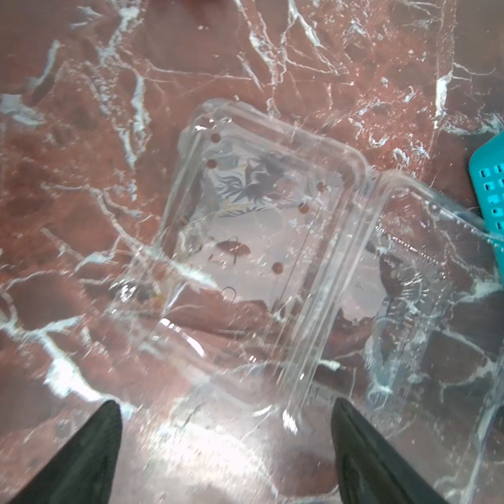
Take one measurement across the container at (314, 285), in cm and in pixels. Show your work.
Real span ~ 33.0 cm
Edges: (134, 259), (496, 408)
Span in pixels = sqrt((496 - 134)**2 + (408 - 259)**2) = 391 px
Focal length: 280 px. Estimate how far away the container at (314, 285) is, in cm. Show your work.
Depth = focal length * real span / span in pixels = 280 * 33.0 / 391 = 23.6 cm
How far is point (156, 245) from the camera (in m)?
0.214
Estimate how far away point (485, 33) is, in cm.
26.4
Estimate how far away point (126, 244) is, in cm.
21.1
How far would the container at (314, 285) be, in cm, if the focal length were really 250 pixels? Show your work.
Depth = focal length * real span / span in pixels = 250 * 33.0 / 391 = 21.1 cm
